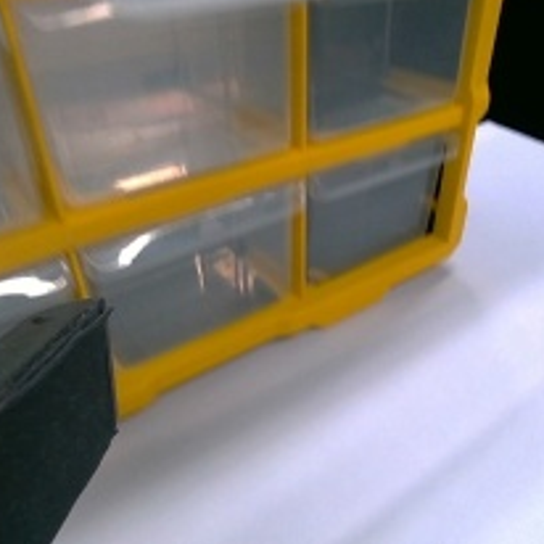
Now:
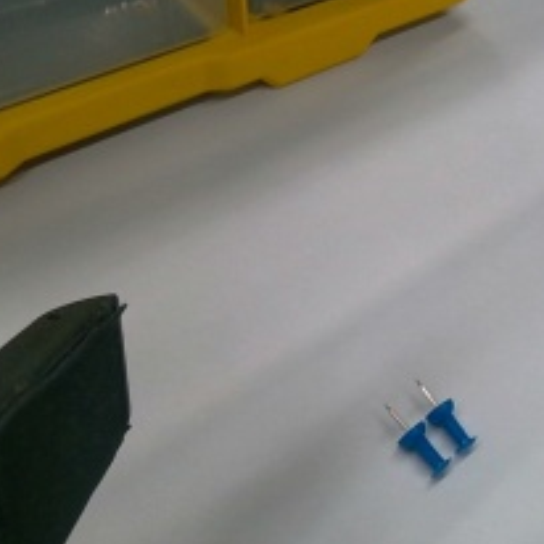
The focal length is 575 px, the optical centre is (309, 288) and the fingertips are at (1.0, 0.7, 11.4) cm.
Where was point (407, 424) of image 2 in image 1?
out of view
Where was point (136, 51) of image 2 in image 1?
[231, 316]
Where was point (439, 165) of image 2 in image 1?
[441, 385]
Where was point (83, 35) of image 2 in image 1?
[199, 308]
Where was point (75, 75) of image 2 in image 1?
[193, 335]
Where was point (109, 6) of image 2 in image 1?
[214, 287]
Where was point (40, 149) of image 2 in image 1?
[171, 384]
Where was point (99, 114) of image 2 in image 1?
[207, 359]
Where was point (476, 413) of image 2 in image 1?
out of view
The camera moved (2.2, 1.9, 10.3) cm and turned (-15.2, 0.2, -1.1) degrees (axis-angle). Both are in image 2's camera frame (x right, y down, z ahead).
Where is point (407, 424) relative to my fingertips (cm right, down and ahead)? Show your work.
In image 1: out of view, so can't triangulate
Depth by eye ≈ 16.0 cm
Right of the camera = (x - centre x) × depth / focal length = (407 - 309) × 16.0 / 575 = 2.7 cm
Down from the camera = (y - centre y) × depth / focal length = (424 - 288) × 16.0 / 575 = 3.8 cm
From the fingertips = (right, down, depth) - fingertips = (2.7, 3.8, 16.0) - (1.0, 0.7, 11.4) = (1.7, 3.1, 4.6) cm
Would closing now pinch that exact spot? no
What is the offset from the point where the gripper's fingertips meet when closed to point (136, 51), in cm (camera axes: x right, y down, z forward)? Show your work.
In image 1: (231, 316)
Lens distortion: small
Corrected for the turn = (231, 316) rotated by (15.2, -0.2, 1.1) degrees = (228, 160)
Disparity in y = 160 - 51 = 109 px
Pixels from centre = 160 - 288 = -128 px
Depth = (focal length × move down - pixels from centre × move ahead) / disparity = (575 × 1.9 - (-128) × 10.3) / 109 = (1092.5 - (-1318.4)) / 109 = 2410.9 / 109 = 22.1 cm
Right of the camera = (x - centre x) × depth / focal length = (136 - 309) × 22.1 / 575 = -6.6 cm
Down from the camera = (y - centre y) × depth / focal length = (51 - 288) × 22.1 / 575 = -9.1 cm
From the fingertips = (right, down, depth) - fingertips = (-6.6, -9.1, 22.1) - (1.0, 0.7, 11.4) = (-7.6, -9.8, 10.7) cm
Would closing now pinch that exact spot? no
